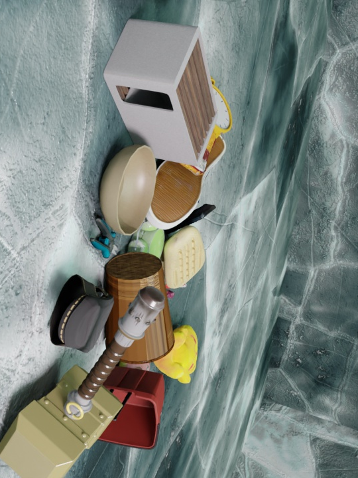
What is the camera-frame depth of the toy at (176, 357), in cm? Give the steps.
Edges: (192, 328), (164, 374)
Actual size across the line of sight: about 13.5 cm
Size in pixels = sqrt((192 - 164)^2 + (374 - 328)^2) = 54 px
Focal length: about 610 px
Distance = focal length * actual size / size in pixels = 610 * 13.5 / 54 = 152.5 cm
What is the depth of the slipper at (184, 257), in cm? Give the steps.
Edges: (185, 226), (184, 286)
Actual size across the line of sight: about 13.0 cm
Size in pixels = sqrt((185 - 184)^2 + (286 - 226)^2) = 60 px
Distance = focal length * actual size / size in pixels = 610 * 13.0 / 60 = 132.2 cm
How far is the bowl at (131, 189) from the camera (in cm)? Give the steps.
Edges: (134, 144), (121, 234)
Actual size across the line of sight: about 15.2 cm
Size in pixels = sqrt((134 - 121)^2 + (234 - 144)^2) = 91 px
Distance = focal length * actual size / size in pixels = 610 * 15.2 / 91 = 101.9 cm
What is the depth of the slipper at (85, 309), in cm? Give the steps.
Edges: (82, 277), (56, 345)
Actual size across the line of sight: about 11.4 cm
Size in pixels = sqrt((82 - 56)^2 + (345 - 277)^2) = 73 px
Distance = focal length * actual size / size in pixels = 610 * 11.4 / 73 = 95.3 cm
